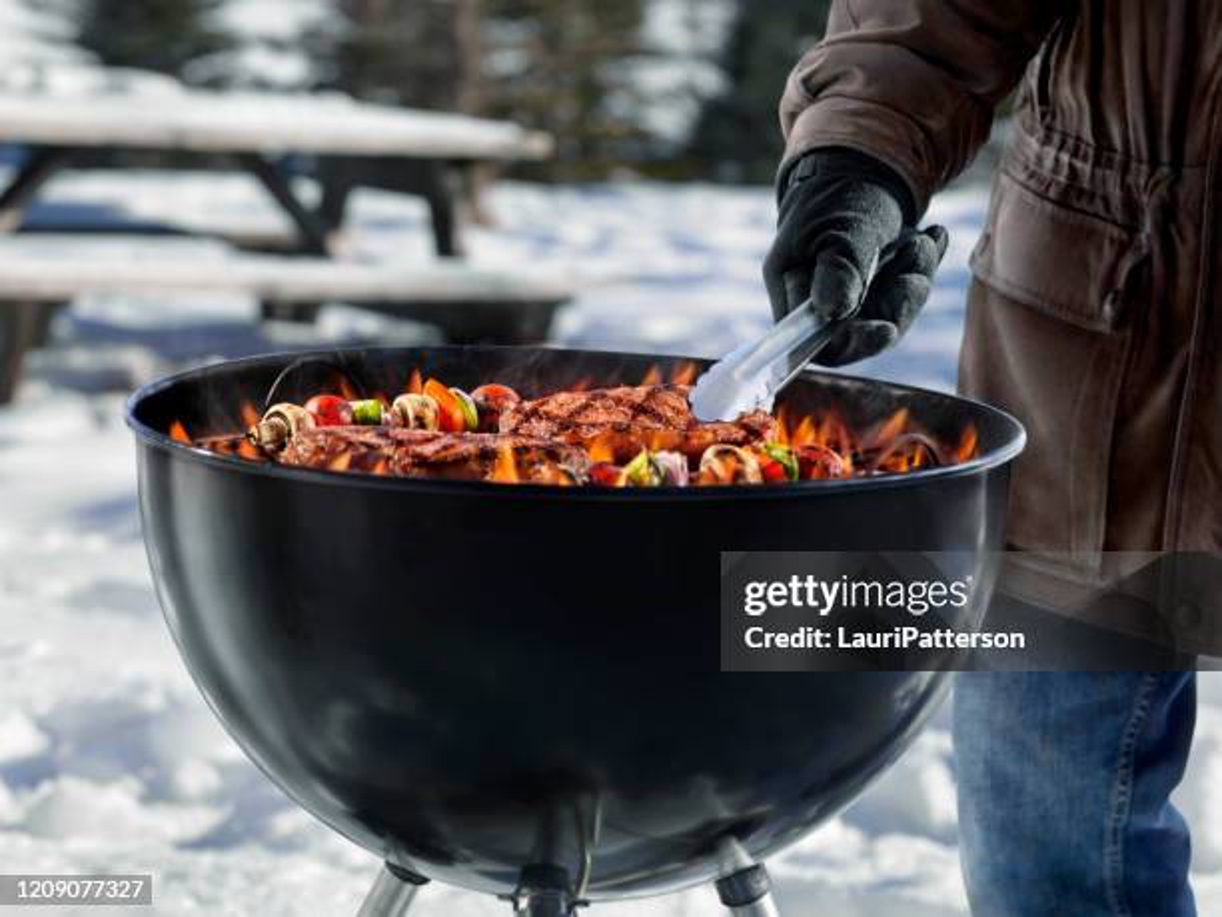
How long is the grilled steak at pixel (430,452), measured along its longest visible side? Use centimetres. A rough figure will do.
19 centimetres.

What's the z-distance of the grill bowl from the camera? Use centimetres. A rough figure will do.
136 centimetres.

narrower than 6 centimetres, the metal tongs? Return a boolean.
True

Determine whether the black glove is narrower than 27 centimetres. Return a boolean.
True

